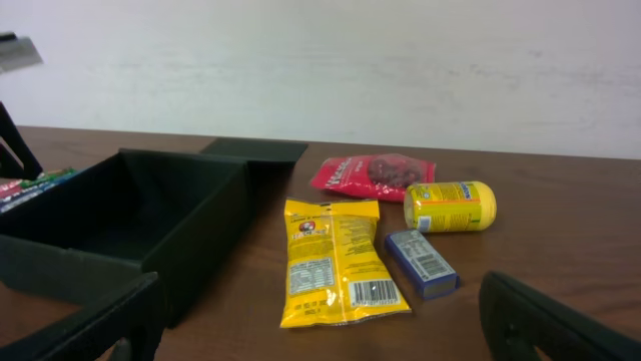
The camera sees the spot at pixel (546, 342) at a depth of 65 mm.
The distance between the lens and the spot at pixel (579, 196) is 440 mm.
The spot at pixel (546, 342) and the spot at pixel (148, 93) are 838 mm apart.
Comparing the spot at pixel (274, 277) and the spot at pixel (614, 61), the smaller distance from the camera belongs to the spot at pixel (274, 277).
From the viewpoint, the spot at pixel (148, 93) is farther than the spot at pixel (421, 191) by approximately 376 mm.
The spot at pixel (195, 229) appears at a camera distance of 302 mm.
